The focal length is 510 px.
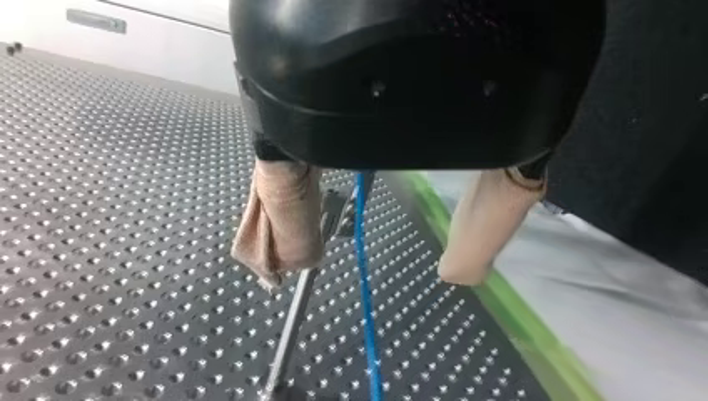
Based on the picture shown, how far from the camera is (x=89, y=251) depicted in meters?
0.342

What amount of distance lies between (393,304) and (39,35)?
42.45 inches

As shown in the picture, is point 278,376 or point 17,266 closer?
point 278,376

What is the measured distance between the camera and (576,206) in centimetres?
84.2

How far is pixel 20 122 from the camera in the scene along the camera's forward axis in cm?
49.2

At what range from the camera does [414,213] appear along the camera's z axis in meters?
0.581

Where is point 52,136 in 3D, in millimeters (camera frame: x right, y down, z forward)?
(-294, -77, 487)

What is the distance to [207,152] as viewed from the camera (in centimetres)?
56.5

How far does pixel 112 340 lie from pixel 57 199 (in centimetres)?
16.9

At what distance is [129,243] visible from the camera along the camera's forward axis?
0.365m

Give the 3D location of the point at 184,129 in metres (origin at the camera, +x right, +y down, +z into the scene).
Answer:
(-0.210, -0.104, 0.610)

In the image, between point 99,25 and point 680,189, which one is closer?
point 680,189

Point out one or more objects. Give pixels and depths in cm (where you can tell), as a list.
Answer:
- slim metal post (293, 326): 25.6 cm
- blue cable (368, 314)

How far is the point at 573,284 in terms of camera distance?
1.769ft

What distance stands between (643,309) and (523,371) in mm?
254

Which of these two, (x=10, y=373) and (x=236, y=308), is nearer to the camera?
(x=10, y=373)

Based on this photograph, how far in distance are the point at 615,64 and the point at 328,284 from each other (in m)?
0.650

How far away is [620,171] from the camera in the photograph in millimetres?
790
